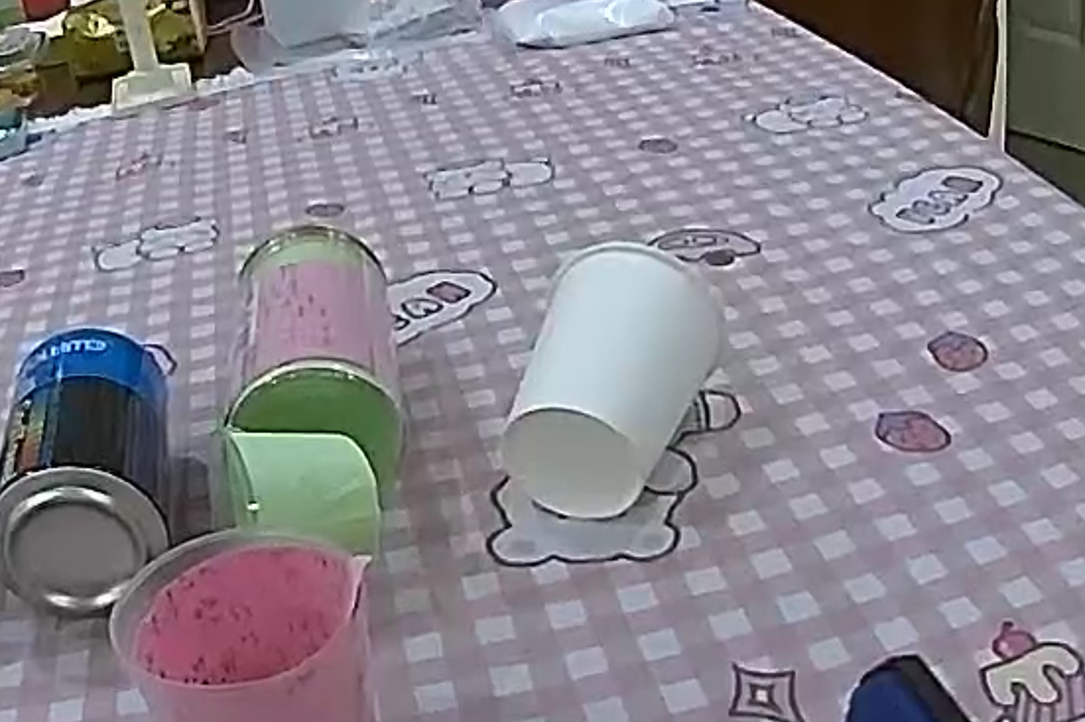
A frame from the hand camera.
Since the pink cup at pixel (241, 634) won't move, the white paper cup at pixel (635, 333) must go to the left in the image to meet it.
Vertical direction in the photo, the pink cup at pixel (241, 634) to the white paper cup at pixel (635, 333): up.
